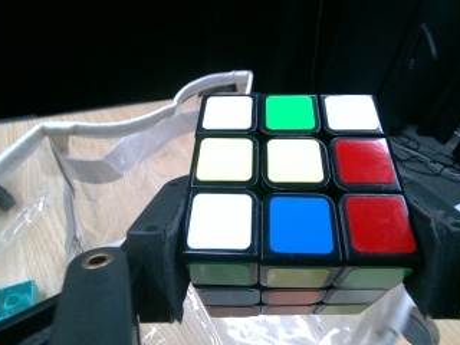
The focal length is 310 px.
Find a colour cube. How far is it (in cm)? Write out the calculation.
Position in the image: (299, 240)
Opposite edges: (189, 205), (406, 205)
Span in pixels = 406 − 189 = 217 px
Physical span ≈ 5.5 cm
Depth = focal length × physical span ÷ span in pixels = 310 × 5.5 ÷ 217 = 7.9 cm
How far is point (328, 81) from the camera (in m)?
1.59
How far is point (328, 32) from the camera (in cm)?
144.8
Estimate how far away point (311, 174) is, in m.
0.09
